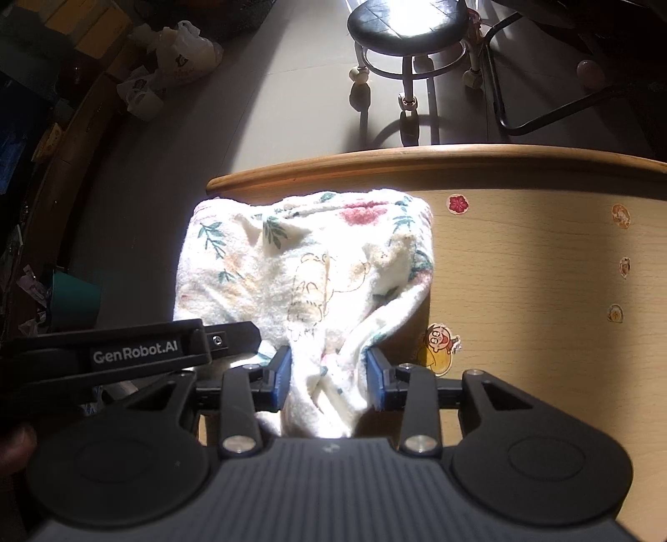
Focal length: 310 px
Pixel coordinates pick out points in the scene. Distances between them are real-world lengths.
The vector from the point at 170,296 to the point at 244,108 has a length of 729 millimetres.
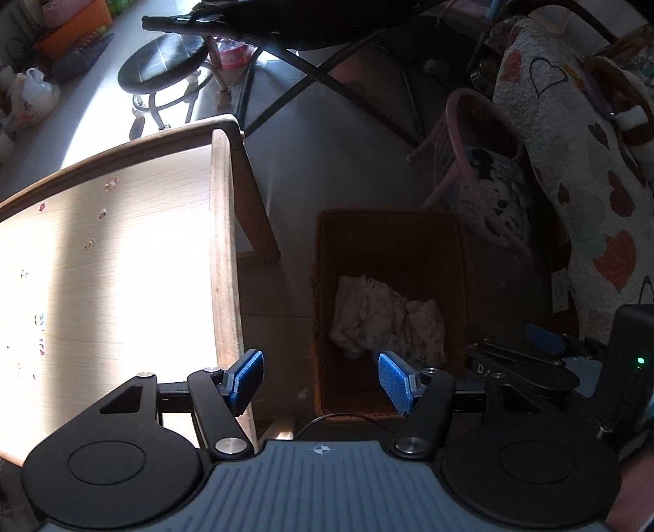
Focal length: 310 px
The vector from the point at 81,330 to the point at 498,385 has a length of 334 millimetres.
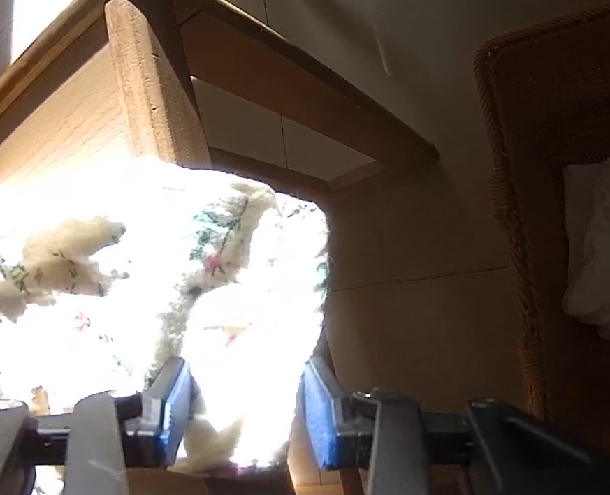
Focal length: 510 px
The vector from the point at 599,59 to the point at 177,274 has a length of 423 millimetres.
